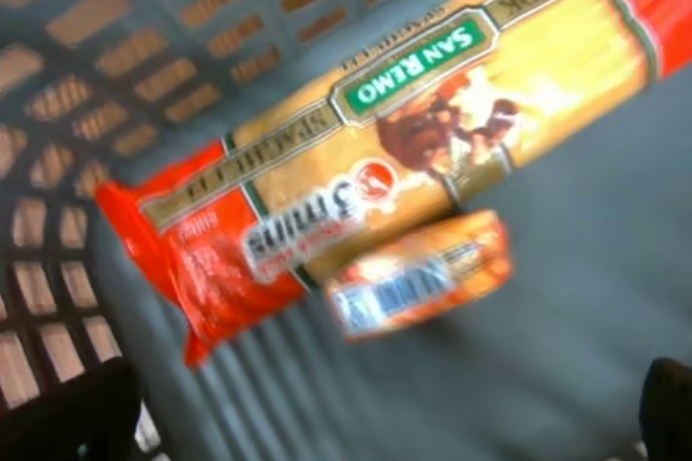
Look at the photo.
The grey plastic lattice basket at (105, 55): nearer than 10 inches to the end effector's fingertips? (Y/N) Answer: Y.
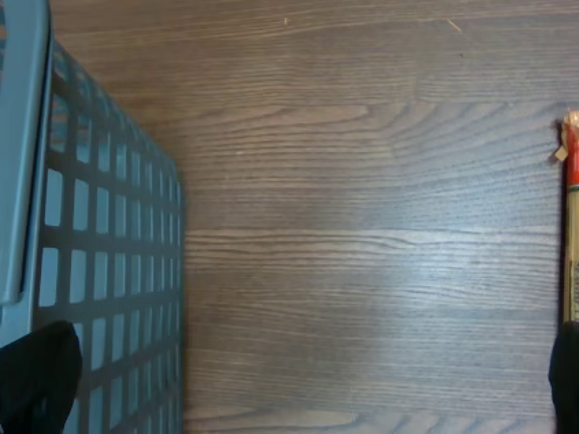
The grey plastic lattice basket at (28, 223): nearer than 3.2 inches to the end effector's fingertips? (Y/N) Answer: N.
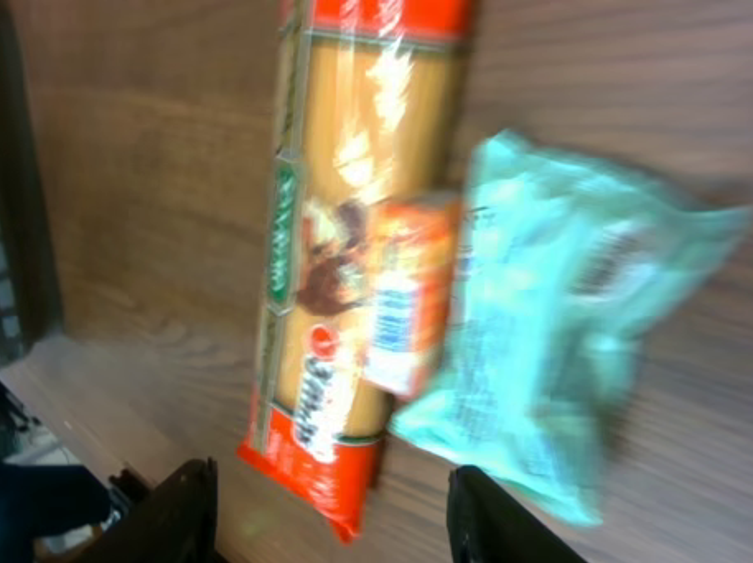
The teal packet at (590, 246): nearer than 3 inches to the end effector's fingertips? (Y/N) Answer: N.
